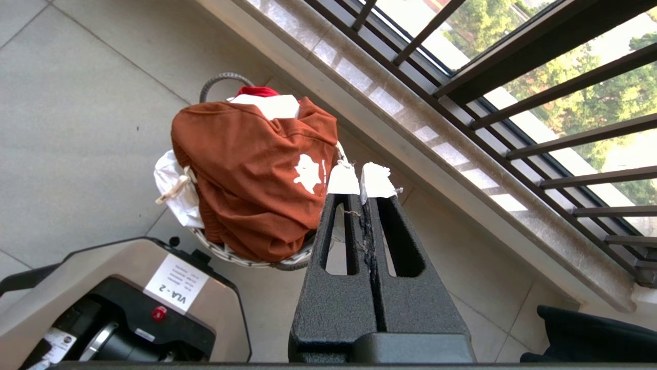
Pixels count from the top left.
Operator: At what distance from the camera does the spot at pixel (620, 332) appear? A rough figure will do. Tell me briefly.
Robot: Its depth is about 524 mm.
